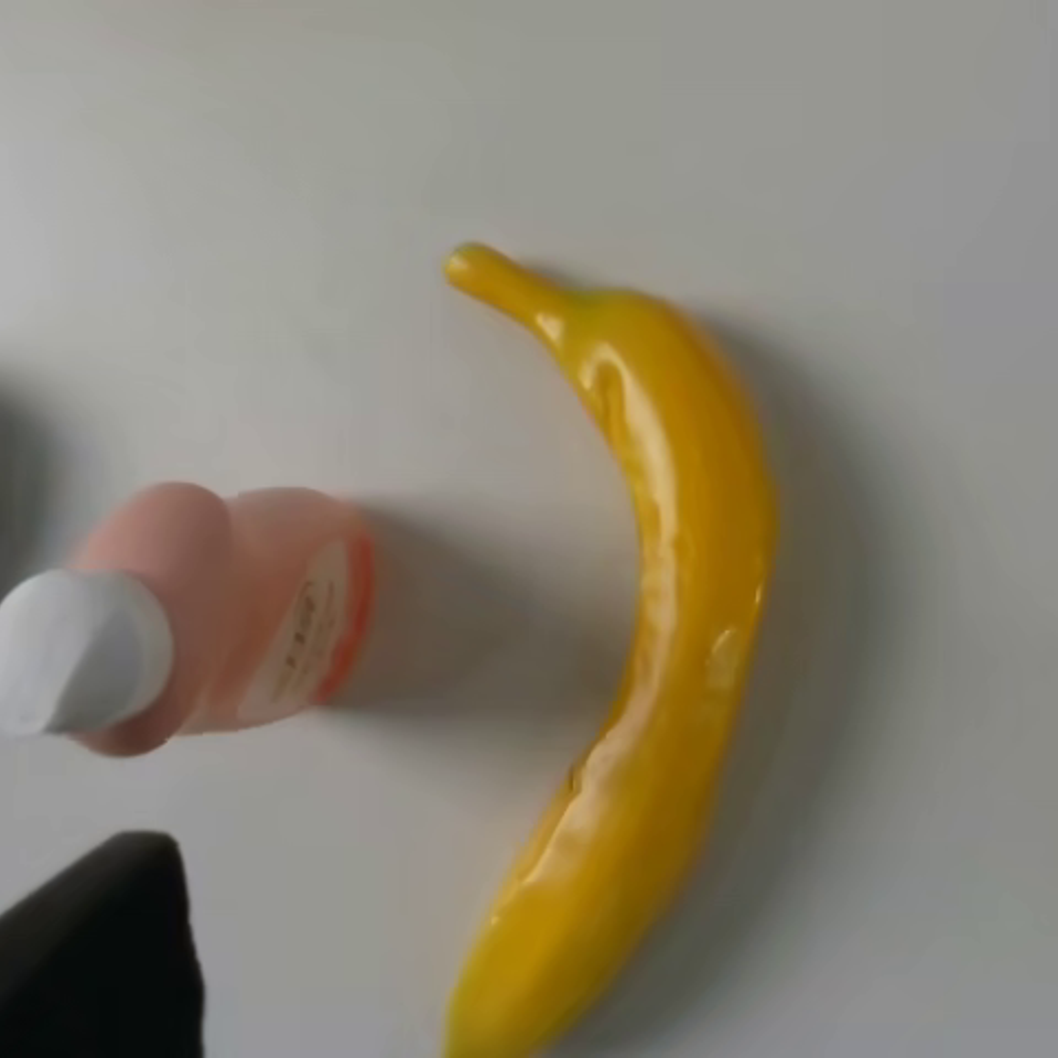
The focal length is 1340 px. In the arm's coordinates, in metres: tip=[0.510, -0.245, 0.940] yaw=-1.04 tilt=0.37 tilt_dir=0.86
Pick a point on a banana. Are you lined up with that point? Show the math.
Banana: at (675, 594)
Where the gripper would land: (751, 624)
Error right in the picture ≈ -0.018 m
Error up in the picture ≈ 0.007 m
Picture right, in the arm's axes = (cos(yaw), sin(yaw)) = (cos(-1.04), sin(-1.04)) = (0.506, -0.862)
Picture up, in the arm's axes = (-sin(yaw), cos(yaw)) = (0.862, 0.506)
Move = error right × picture right + error up × picture up = -0.018 × (0.506, -0.862) + 0.007 × (0.862, 0.506) = (-0.003, 0.019) m
Goal = tip + move = (0.510, -0.245) + (-0.003, 0.019) = (0.507, -0.226) m
Distance to move = √((-0.003)² + 0.019²) = 0.019 m
Lined up (within 0.02 m)? 0.019 < 0.02, so yes
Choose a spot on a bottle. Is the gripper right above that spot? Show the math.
Bottle: at (201, 616)
Where the gripper would land: (751, 624)
Error right in the picture ≈ -0.099 m
Error up in the picture ≈ 0.008 m
Picture right, in the arm's axes = (cos(yaw), sin(yaw)) = (cos(-1.04), sin(-1.04)) = (0.506, -0.862)
Picture up, in the arm's axes = (-sin(yaw), cos(yaw)) = (0.862, 0.506)
Move = error right × picture right + error up × picture up = -0.099 × (0.506, -0.862) + 0.008 × (0.862, 0.506) = (-0.043, 0.089) m
Goal = tip + move = (0.510, -0.245) + (-0.043, 0.089) = (0.467, -0.156) m
Distance to move = √((-0.043)² + 0.089²) = 0.099 m
Lined up (within 0.02 m)? 0.099 ≥ 0.02, so no
